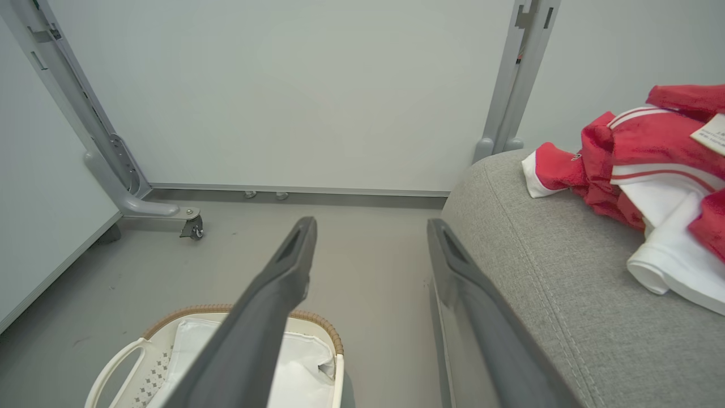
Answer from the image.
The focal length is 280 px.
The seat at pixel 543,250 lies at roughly 25.6 centimeters from the camera.
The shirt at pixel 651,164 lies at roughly 20.5 centimeters from the camera.
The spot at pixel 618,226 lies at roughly 24.6 centimeters from the camera.
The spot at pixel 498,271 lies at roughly 27.6 centimeters from the camera.
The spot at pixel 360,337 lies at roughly 52.6 centimeters from the camera.
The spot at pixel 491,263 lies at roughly 28.9 centimeters from the camera.
